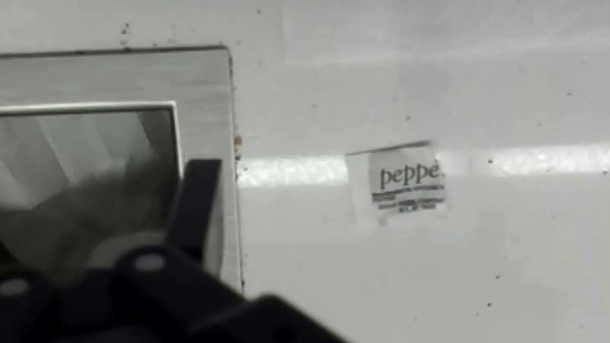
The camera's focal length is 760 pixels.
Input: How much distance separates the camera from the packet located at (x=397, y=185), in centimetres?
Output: 24.0
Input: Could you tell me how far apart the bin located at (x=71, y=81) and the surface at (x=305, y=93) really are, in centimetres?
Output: 6.9
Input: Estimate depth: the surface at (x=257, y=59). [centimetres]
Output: 22.1
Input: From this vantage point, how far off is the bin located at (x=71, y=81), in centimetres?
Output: 22.0
